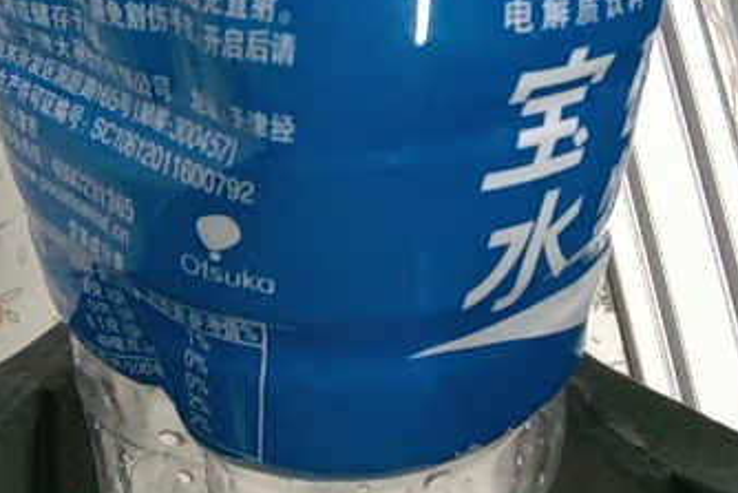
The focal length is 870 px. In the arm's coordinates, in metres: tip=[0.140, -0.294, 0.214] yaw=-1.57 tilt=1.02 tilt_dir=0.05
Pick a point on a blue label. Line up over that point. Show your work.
Blue label: pixel (317, 166)
Going straight down, the gripper lands at: (312, 309)
Offset right in the image ≈ 0.009 m
Offset up in the image ≈ 0.008 m
Image right, in the arm's axes = (cos(yaw), sin(yaw)) = (cos(-1.57), sin(-1.57)) = (0.001, -1.000)
Image up, in the arm's axes = (-sin(yaw), cos(yaw)) = (1.000, 0.001)
Move = offset right * image right + offset up * image up = 0.009 * (0.001, -1.000) + 0.008 * (1.000, 0.001) = (0.008, -0.009) m
Goal = tip + move = (0.140, -0.294) + (0.008, -0.009) = (0.148, -0.303) m
Length of the move = sqrt(0.008^2 + (-0.009)^2) = 0.012 m
Already lined up (within 0.02 m)? 0.012 < 0.02, so yes
